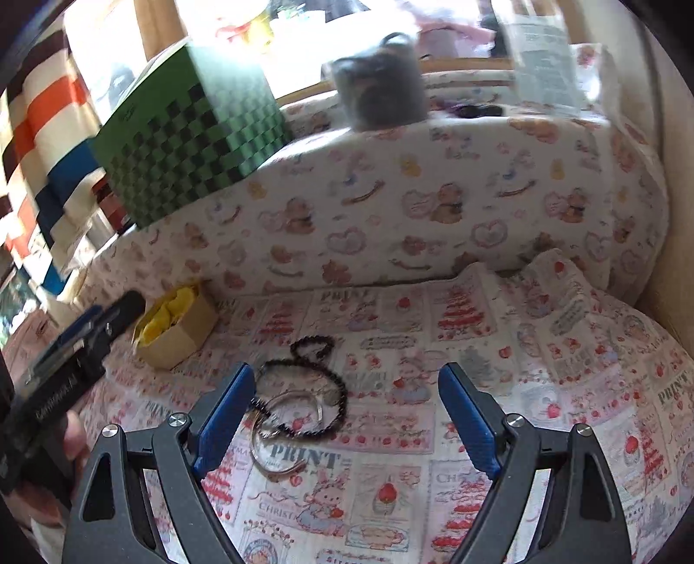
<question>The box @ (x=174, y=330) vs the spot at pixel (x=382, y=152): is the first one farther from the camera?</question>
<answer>Yes</answer>
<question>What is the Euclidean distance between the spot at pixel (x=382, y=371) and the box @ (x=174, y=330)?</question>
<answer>0.214 m</answer>
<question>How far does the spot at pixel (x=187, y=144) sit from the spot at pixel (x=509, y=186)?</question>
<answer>0.266 m</answer>
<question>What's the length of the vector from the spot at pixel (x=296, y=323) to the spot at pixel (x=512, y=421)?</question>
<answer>0.220 m</answer>
